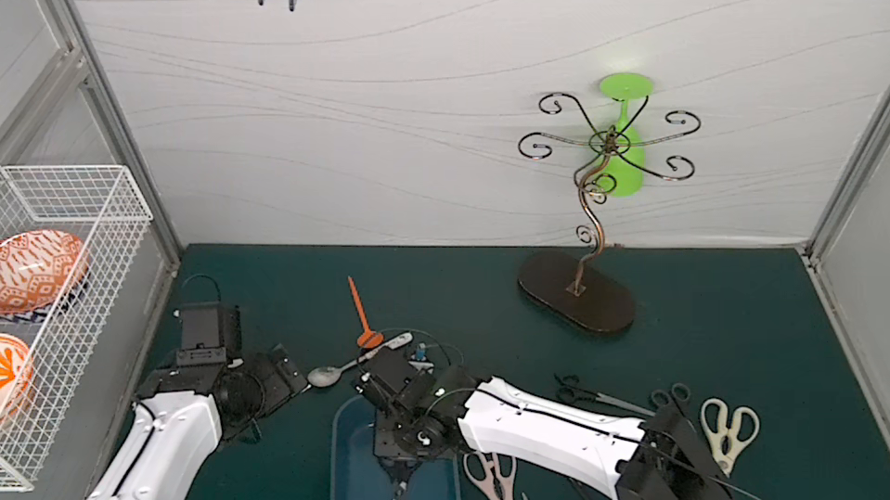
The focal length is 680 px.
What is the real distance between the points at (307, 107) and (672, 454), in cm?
76.1
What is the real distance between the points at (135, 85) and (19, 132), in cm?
22.7
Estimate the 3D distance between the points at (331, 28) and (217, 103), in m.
0.220
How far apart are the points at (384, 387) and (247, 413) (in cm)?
16.3
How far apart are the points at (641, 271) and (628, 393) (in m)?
0.245
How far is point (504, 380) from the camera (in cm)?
68.9
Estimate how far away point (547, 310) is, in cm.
114.4
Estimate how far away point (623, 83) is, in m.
0.998
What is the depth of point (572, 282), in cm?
115.8
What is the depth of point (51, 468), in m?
0.622
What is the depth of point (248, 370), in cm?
81.3
